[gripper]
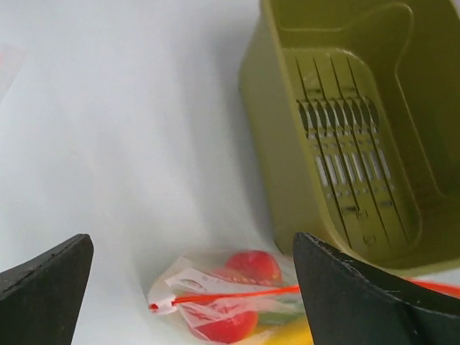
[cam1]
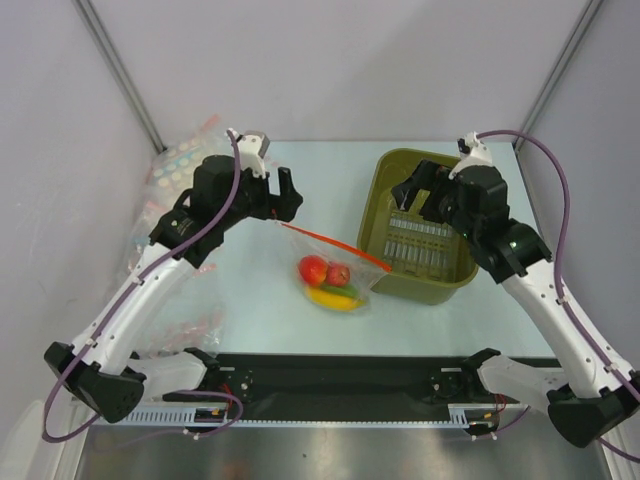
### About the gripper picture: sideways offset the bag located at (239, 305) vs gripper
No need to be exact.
It's 0.04 m right.

